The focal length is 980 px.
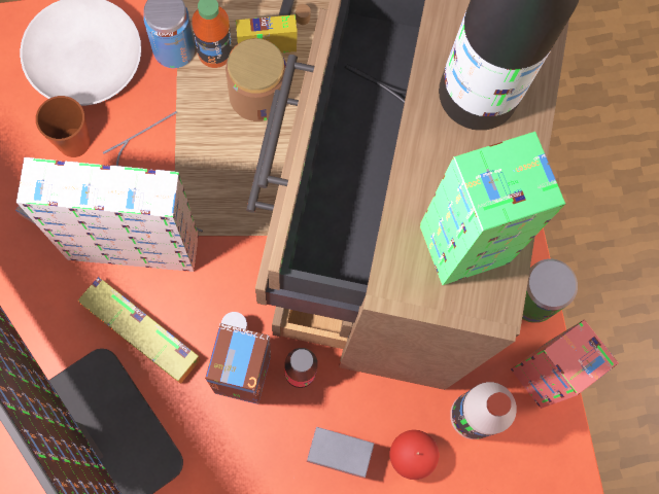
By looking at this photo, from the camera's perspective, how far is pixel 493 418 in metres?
1.286

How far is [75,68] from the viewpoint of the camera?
154.4 centimetres

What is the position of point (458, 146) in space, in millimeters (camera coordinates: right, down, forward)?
(139, -108, 1059)

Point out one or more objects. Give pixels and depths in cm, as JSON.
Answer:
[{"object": "cylinder", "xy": [303, 14], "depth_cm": 156.0}, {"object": "block", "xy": [340, 452], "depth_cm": 136.8}, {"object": "bowl", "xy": [80, 50], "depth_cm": 155.2}, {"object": "box", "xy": [139, 329], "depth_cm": 141.2}]

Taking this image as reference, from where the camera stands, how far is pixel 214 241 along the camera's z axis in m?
1.488

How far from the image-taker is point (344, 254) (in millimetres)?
1132

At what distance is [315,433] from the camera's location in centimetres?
137.3

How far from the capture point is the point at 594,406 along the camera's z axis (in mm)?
2283

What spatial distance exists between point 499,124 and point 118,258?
24.88 inches

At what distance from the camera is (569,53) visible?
2507 millimetres

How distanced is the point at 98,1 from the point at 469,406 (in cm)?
83.5

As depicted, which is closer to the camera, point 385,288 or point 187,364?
point 385,288

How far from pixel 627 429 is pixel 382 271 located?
1.459m

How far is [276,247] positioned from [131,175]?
26.0cm

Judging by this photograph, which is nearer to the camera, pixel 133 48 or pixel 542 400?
pixel 542 400

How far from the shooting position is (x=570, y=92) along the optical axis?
8.135 feet

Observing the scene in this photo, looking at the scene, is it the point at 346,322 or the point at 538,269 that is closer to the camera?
the point at 346,322

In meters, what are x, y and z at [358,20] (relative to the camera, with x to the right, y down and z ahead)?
(0.036, -0.279, 1.208)
